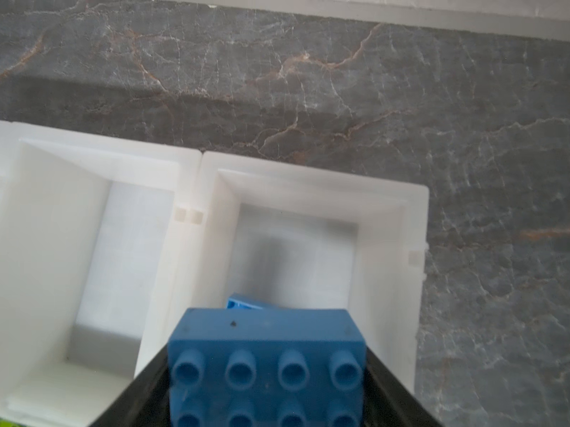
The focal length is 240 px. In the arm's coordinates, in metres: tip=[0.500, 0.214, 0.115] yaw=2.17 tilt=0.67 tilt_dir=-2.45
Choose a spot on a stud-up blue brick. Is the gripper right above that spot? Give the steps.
Stud-up blue brick: pixel (276, 349)
Where the gripper would land: (266, 349)
Gap right in the picture: about 0.005 m
Gap up in the picture: about 0.009 m
Picture right, in the arm's axes = (cos(yaw), sin(yaw)) = (cos(2.17), sin(2.17)) = (-0.564, 0.826)
Picture up, in the arm's axes = (-sin(yaw), cos(yaw)) = (-0.826, -0.564)
Move = gap right * picture right + gap up * picture up = 0.005 * (-0.564, 0.826) + 0.009 * (-0.826, -0.564) = (-0.010, -0.001) m
Target = tip + move = (0.500, 0.214) + (-0.010, -0.001) = (0.490, 0.213) m
Length of the move = sqrt((-0.010)^2 + (-0.001)^2) = 0.010 m
Lined up (within 0.02 m)? 0.010 < 0.02, so yes
